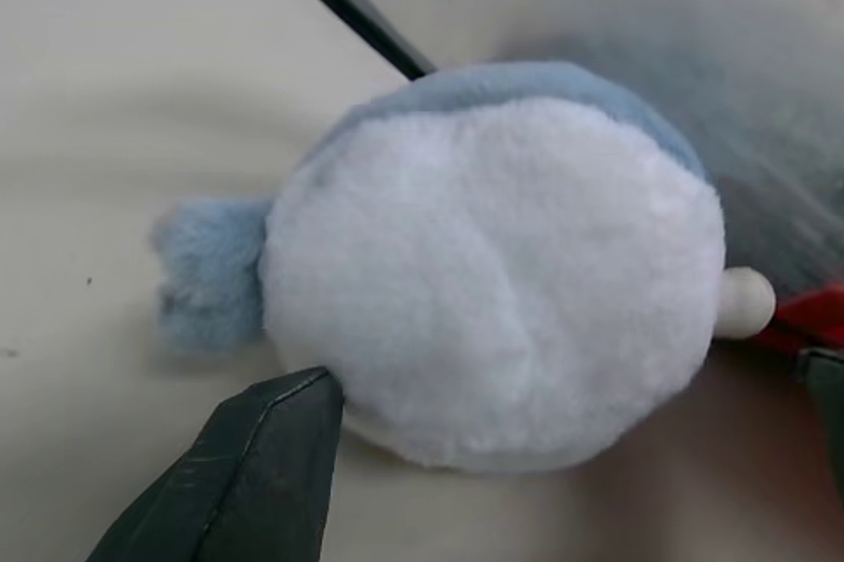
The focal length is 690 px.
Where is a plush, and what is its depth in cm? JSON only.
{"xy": [496, 247], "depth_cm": 9.5}
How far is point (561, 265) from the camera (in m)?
0.095
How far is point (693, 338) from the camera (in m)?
0.100
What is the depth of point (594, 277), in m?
0.095
